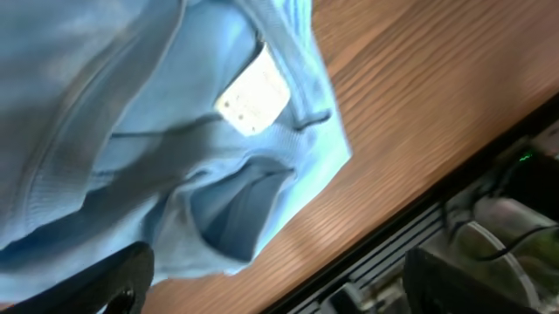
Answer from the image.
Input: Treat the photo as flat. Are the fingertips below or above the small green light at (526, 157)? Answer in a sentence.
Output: The fingertips appear below the small green light at (526, 157) in the photo.
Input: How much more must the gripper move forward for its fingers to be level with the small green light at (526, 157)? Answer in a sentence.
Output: For the fingertips to be even with the small green light at (526, 157), the arm must advance 19.7 cm.
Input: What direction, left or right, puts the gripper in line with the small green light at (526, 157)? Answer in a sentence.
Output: In this image, the small green light at (526, 157) sits on the gripper's right.
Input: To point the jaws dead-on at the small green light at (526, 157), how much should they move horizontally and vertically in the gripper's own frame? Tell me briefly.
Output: Shift 26.0 cm right and 5.9 cm down.
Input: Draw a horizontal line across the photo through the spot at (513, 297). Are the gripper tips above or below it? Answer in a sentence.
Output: In the photo, the gripper tips are above the spot at (513, 297).
